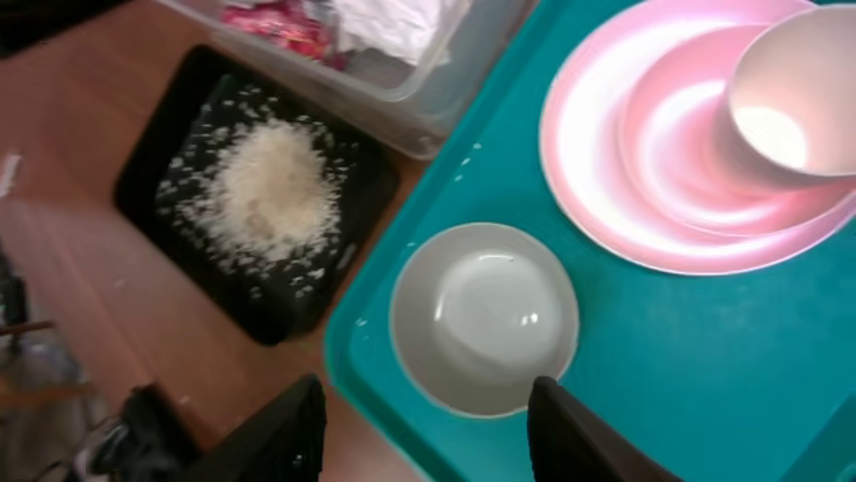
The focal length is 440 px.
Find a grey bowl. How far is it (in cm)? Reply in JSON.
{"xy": [484, 319], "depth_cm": 31.5}
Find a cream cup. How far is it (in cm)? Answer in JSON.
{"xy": [791, 87], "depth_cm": 25.7}
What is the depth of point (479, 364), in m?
0.309
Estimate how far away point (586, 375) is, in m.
0.285
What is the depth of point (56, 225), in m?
0.531
